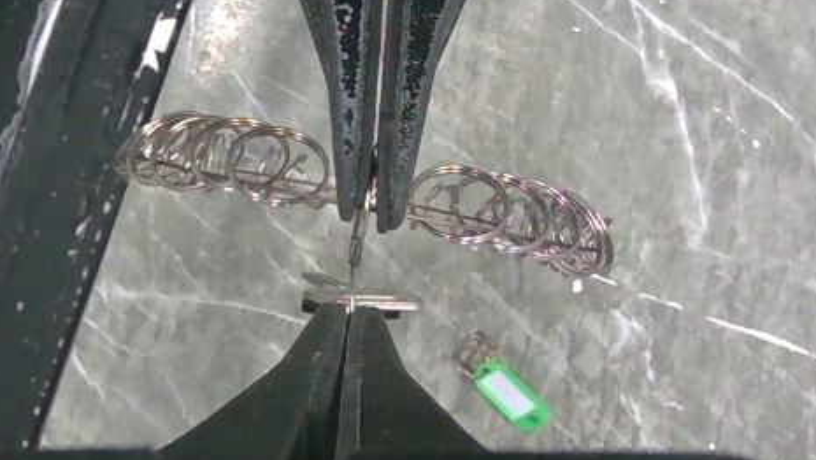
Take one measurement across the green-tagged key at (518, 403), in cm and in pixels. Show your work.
Physical span ≈ 4.9 cm
Opposite edges: (480, 365), (541, 426)
Span in pixels = √((541 − 480)² + (426 − 365)²) = 86 px
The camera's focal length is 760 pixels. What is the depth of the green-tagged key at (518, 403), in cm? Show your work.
Distance from the camera = focal length × physical span ÷ span in pixels = 760 × 4.9 ÷ 86 = 43.3 cm
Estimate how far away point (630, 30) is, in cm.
42.3
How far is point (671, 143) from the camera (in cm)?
42.6
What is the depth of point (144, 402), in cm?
42.9
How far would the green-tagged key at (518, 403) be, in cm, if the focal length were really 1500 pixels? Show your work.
Distance from the camera = focal length × physical span ÷ span in pixels = 1500 × 4.9 ÷ 86 = 85.5 cm
